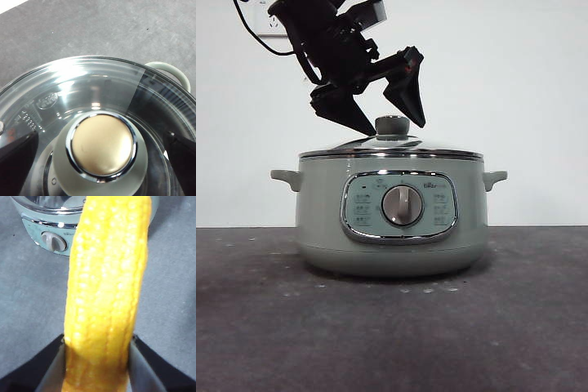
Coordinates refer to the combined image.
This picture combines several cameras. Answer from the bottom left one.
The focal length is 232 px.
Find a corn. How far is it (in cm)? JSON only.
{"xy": [106, 279], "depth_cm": 10.8}
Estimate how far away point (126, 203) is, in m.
0.10
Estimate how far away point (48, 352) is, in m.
0.10
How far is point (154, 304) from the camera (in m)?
0.38
